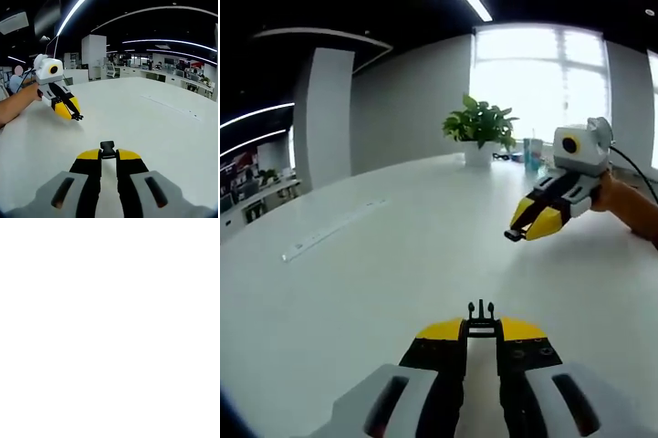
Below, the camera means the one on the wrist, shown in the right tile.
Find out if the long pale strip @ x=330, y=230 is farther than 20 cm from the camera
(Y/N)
Y.
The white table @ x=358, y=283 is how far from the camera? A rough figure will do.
~20 cm.
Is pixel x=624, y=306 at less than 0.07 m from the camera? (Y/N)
N.
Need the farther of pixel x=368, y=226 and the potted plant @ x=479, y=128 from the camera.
The potted plant @ x=479, y=128.
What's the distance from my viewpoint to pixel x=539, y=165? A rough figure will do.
~75 cm.
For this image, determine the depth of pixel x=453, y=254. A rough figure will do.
~24 cm.
